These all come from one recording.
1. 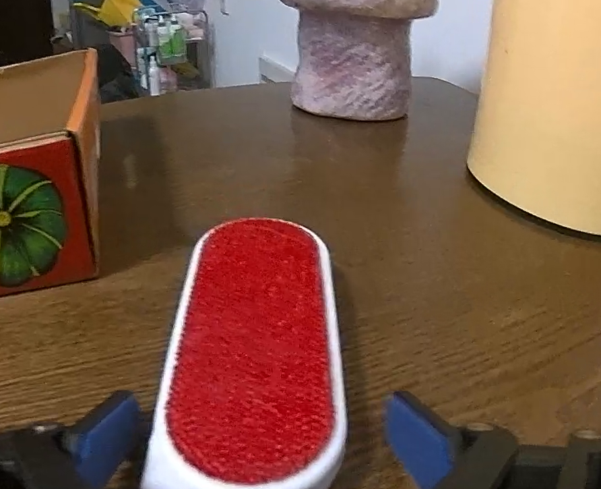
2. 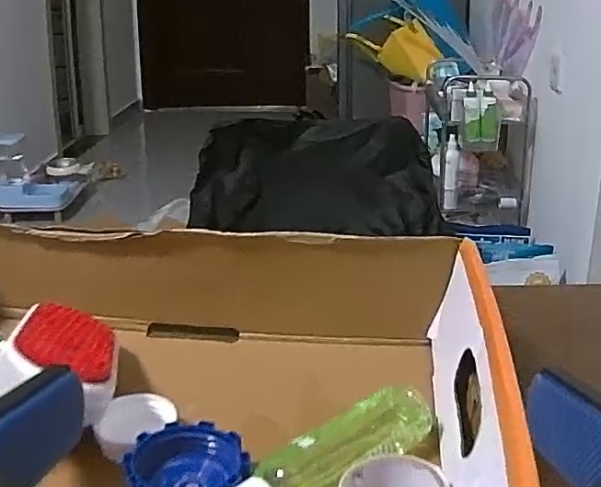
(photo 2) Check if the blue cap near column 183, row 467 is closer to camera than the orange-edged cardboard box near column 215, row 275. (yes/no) yes
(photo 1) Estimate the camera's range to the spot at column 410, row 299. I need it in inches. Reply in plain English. 8.7in or so.
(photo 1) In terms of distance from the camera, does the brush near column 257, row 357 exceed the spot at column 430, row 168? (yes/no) no
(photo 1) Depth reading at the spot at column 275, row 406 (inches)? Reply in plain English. 5.1in from the camera.
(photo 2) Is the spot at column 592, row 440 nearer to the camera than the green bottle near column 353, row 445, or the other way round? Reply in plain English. The spot at column 592, row 440, I think.
